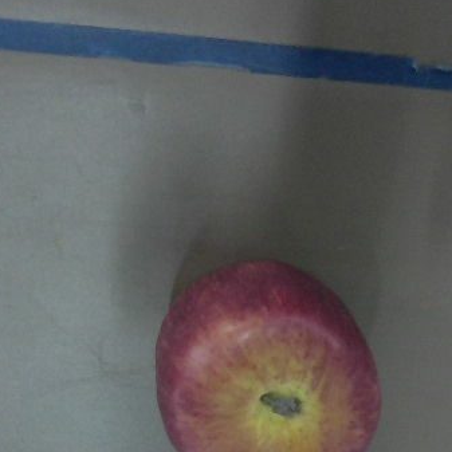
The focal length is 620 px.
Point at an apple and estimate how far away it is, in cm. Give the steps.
Pixel: (268, 396)
Endpoints: (161, 416), (367, 347)
Size in pixels = √((367 - 161)² + (416 - 347)²) = 217 px
Real size ≈ 6.8 cm
Distance from the camera = focal length · real size / size in pixels = 620 · 6.8 / 217 = 19.4 cm
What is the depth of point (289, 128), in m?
0.220
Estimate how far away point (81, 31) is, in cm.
20.7
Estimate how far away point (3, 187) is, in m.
0.223
